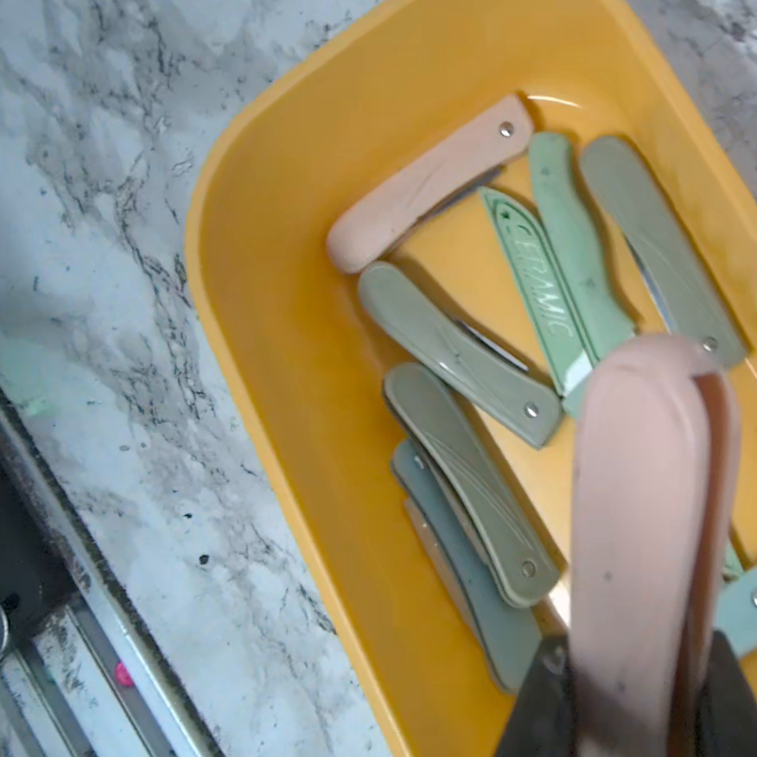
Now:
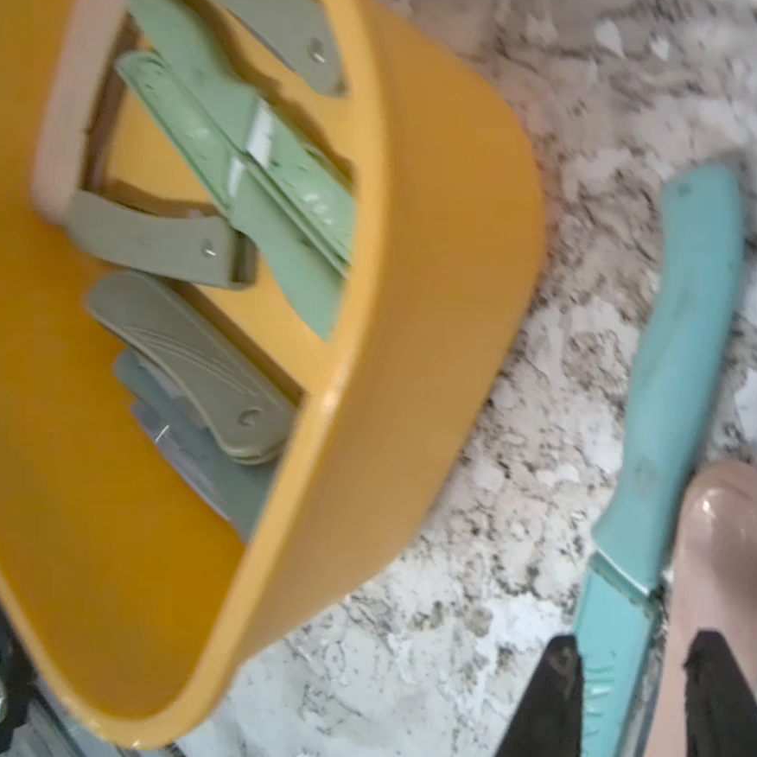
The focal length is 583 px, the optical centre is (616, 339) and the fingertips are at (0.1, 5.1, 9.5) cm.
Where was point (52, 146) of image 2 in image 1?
[376, 207]
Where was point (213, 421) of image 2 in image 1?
[500, 562]
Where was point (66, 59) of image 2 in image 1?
[433, 154]
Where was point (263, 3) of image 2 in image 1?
[668, 271]
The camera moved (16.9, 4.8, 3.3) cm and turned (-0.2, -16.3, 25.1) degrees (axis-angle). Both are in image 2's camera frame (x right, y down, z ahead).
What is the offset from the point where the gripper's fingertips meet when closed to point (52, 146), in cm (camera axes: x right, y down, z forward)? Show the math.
In image 1: (376, 207)
Lens distortion: small
Corrected for the turn = (376, 207) rotated by (0.2, 16.3, -25.1) degrees = (519, 287)
Parallax in x = 519 - 52 = 467 px
Pixels from centre = 519 - 616 = -97 px
Depth = (focal length · move right - pixels from centre · move ahead) / parallax = (583 · 16.9 - (-97) · 3.3) / 467 = (9852.7 - (-320.1)) / 467 = 10172.8 / 467 = 21.8 cm
Right of the camera ≈ -21.2 cm
Down from the camera ≈ -6.8 cm
From the fingertips = (right, down, depth) - fingertips = (-21.2, -6.8, 21.8) - (0.1, 5.1, 9.5) = (-21.3, -11.9, 12.3) cm
Is that point where the fingertips would close? no
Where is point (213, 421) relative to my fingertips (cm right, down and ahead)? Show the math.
In image 1: (500, 562)
Lens distortion: small
Corrected for the turn = (500, 562) rotated by (0.2, 16.3, -25.1) degrees = (768, 554)
Parallax in x = 768 - 213 = 555 px
Pixels from centre = 768 - 616 = 152 px
Depth = (focal length · move right - pixels from centre · move ahead) / parallax = (583 · 16.9 - 152 · 3.3) / 555 = (9852.7 - 501.6) / 555 = 9351.1 / 555 = 16.8 cm
Right of the camera ≈ -11.7 cm
Down from the camera ≈ 2.2 cm
From the fingertips = (right, down, depth) - fingertips = (-11.7, 2.2, 16.8) - (0.1, 5.1, 9.5) = (-11.8, -2.9, 7.3) cm
Is that point where the fingertips would close? no
